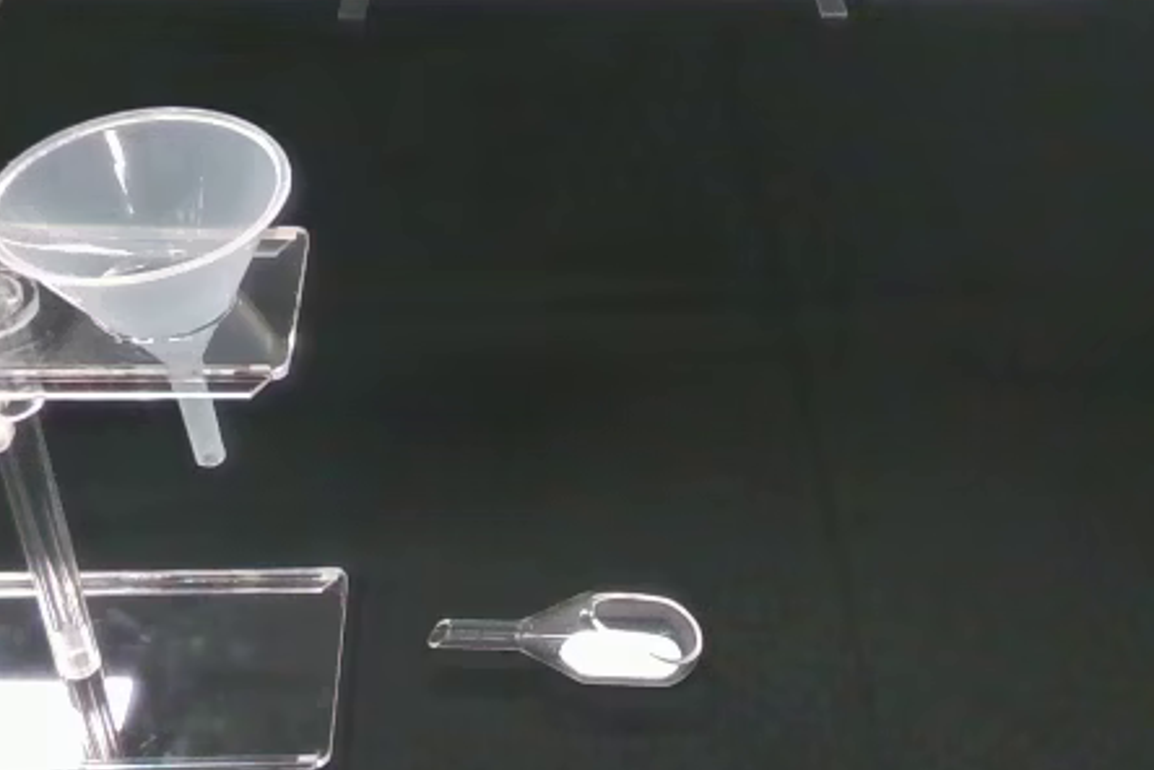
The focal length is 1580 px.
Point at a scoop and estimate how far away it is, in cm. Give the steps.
Position in the image: (586, 638)
Edge pixels: (433, 628), (703, 643)
Size in the image = √((703 - 433)² + (643 - 628)²) = 270 px
Actual size ≈ 10.6 cm
Distance = focal length × actual size / size in the image = 1580 × 10.6 / 270 = 62.0 cm
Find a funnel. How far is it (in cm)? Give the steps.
Position in the image: (139, 219)
Edge pixels: (100, 326), (279, 148)
Size in the image = √((279 - 100)² + (326 - 148)²) = 252 px
Actual size ≈ 7.5 cm
Distance = focal length × actual size / size in the image = 1580 × 7.5 / 252 = 47.0 cm
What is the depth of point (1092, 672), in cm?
62.5
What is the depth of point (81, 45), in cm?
97.3
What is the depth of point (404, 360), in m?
0.757
